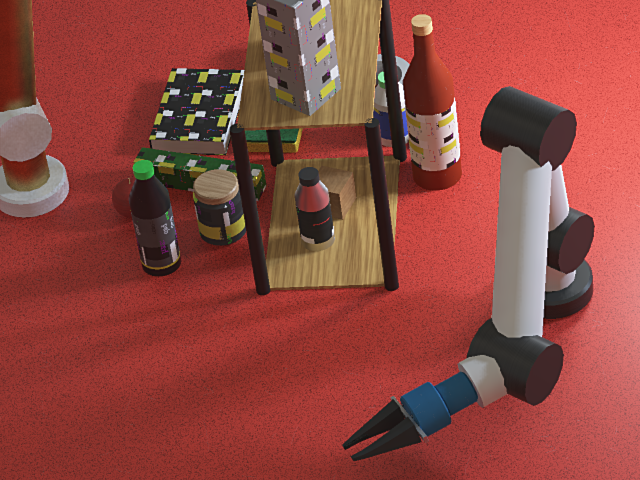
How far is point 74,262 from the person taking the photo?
14.317 feet

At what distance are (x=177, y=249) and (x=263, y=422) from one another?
370mm

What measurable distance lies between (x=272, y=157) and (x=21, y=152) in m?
0.393

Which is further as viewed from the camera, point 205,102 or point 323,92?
point 205,102

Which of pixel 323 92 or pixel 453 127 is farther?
pixel 453 127

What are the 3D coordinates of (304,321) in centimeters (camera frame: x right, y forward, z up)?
(-2.3, 421.4, -12.0)

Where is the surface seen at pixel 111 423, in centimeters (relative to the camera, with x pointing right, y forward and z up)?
(-29.8, 410.1, -26.2)

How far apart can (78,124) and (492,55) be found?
676mm

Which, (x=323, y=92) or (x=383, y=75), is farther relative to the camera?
(x=383, y=75)

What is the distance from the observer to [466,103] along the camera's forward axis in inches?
178.90

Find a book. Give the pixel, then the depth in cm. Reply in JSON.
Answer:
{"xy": [197, 111], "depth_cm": 455.5}

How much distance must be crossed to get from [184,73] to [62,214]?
34.3 cm

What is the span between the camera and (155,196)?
166.41 inches

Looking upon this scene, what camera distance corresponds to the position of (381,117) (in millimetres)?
4450

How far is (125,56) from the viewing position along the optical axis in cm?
472.6

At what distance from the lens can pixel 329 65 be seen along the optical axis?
4054 mm

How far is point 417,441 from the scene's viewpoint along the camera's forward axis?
152.57 inches

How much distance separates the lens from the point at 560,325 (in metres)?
4.151
